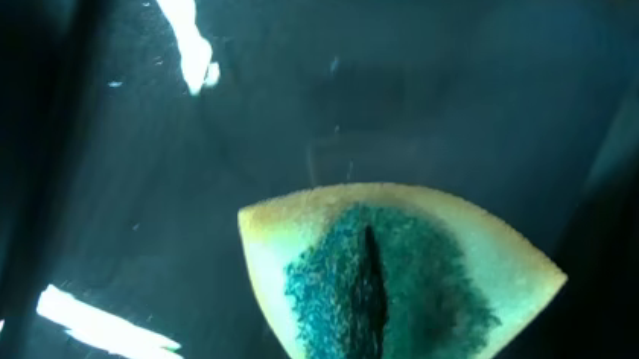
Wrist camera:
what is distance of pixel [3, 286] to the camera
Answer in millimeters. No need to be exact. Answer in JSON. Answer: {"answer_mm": 165}
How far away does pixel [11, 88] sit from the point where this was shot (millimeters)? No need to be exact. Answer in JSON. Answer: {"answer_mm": 138}
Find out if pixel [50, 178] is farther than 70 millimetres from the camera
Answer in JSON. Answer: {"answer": true}
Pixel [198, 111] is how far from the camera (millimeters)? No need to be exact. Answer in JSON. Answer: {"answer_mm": 154}
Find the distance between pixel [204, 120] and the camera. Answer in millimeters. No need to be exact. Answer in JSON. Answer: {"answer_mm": 154}
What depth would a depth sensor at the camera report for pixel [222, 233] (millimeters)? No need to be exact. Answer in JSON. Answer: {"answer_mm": 159}
